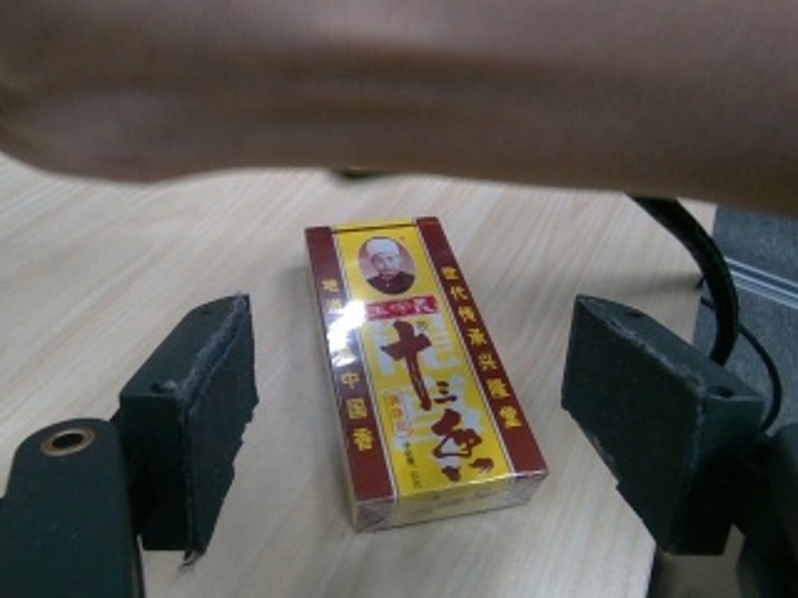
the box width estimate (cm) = 5.7
